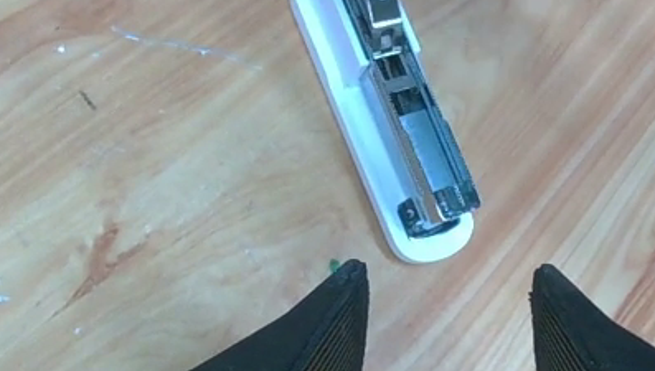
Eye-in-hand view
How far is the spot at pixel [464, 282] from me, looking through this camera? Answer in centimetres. Depth: 23.7cm.
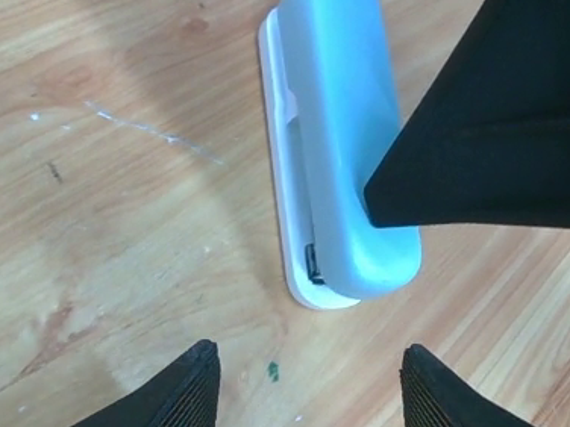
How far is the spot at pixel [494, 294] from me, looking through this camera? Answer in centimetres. Depth: 25.7cm.
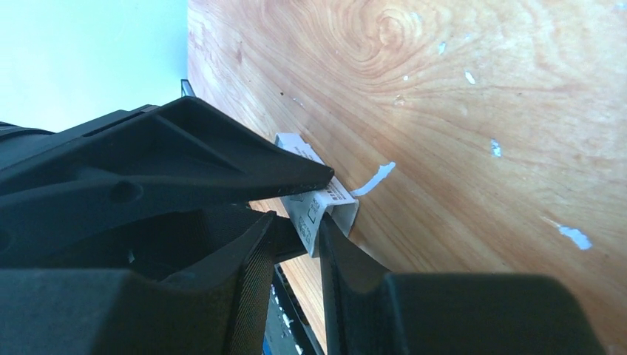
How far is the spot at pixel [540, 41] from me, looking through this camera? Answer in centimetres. Depth: 7.1cm.
